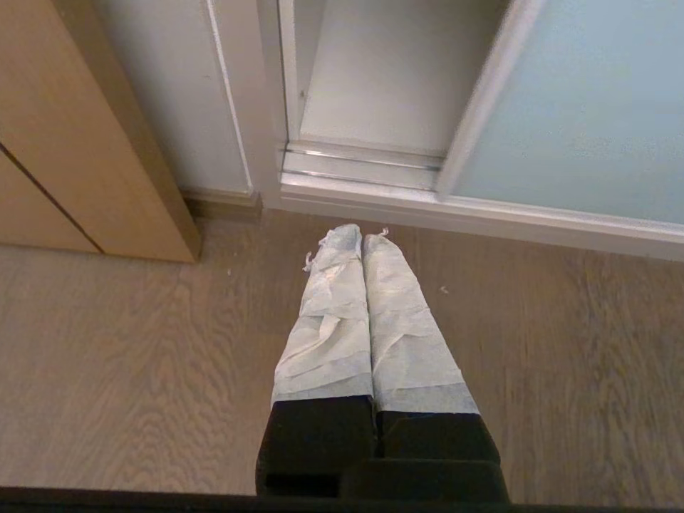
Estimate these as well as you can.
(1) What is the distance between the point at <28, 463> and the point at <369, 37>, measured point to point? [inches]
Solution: 37.2
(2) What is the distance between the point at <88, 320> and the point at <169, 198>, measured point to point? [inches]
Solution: 11.3
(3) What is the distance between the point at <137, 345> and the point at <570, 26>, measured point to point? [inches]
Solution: 28.0
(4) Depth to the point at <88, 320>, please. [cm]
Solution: 72.6
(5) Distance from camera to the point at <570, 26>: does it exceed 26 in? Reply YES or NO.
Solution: NO
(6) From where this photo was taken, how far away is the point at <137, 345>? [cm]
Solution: 71.5
